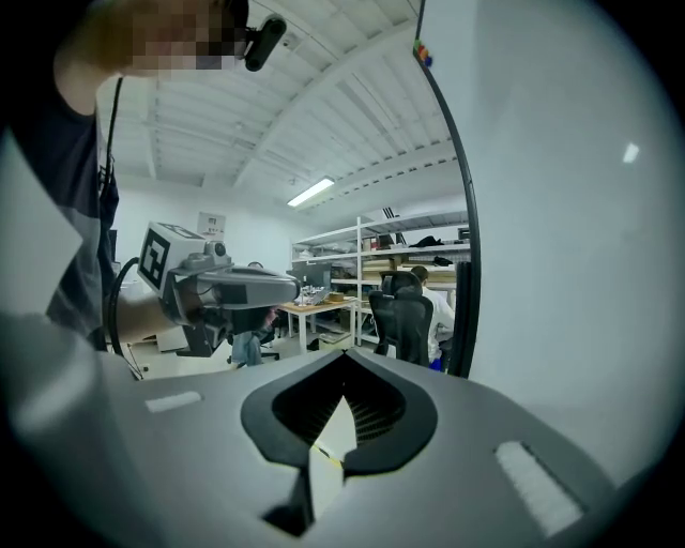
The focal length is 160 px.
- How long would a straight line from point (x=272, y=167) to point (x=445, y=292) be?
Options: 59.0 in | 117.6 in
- 117.6 in
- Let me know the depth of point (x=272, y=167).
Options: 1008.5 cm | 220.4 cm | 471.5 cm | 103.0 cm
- 220.4 cm
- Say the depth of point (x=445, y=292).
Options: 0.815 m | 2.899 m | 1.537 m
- 1.537 m
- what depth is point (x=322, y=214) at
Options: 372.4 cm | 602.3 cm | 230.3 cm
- 372.4 cm
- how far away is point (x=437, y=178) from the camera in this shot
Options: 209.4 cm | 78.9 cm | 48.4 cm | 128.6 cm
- 209.4 cm
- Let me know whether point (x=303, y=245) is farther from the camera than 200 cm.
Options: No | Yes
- Yes
